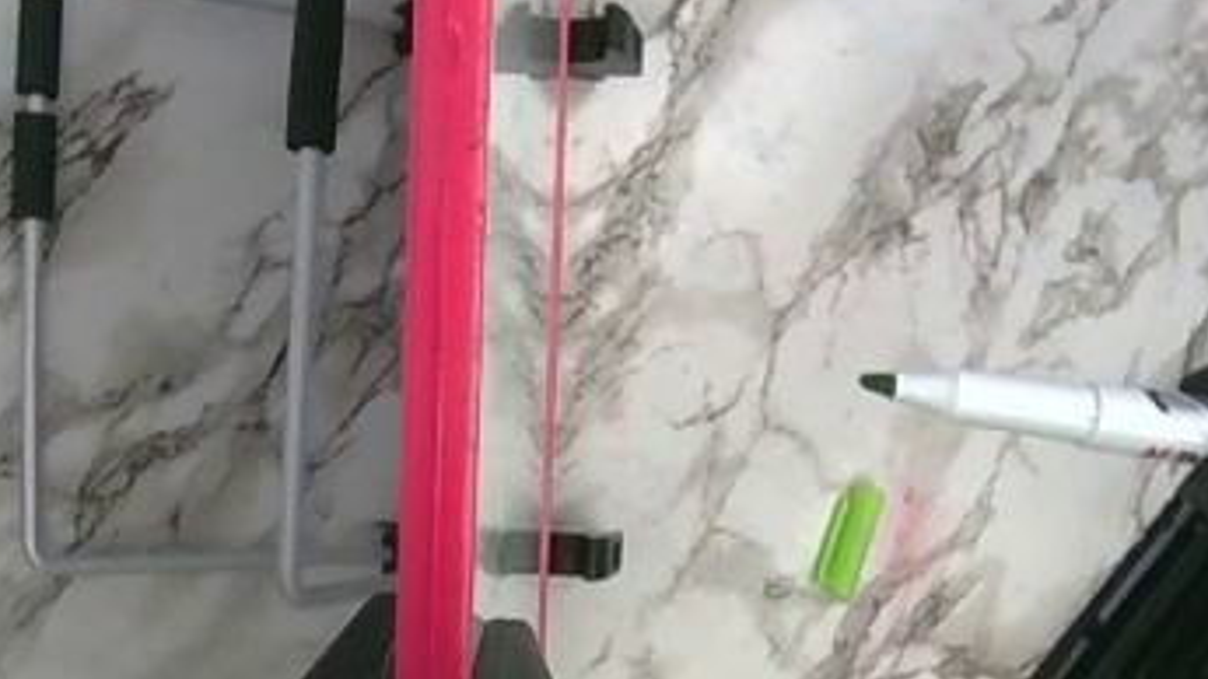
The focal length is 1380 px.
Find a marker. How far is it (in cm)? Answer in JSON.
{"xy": [1094, 414], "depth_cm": 19.8}
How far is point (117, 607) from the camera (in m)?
0.365
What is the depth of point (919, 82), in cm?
49.2
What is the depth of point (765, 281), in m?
0.465
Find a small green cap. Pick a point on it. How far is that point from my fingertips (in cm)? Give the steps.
Where the fingertips would meet: at (433, 648), depth ≈ 14.9 cm
Small green cap: at (845, 547), depth ≈ 49.3 cm
Ahead = object depth − fingertip depth = 49.3 − 14.9 = 34.4 cm
Right of the fingertips ≈ 13.3 cm
Down from the fingertips ≈ 0.7 cm
Distance = √(ahead² + right² + down²) = √(34.4² + 13.3² + 0.7²) = 36.9 cm
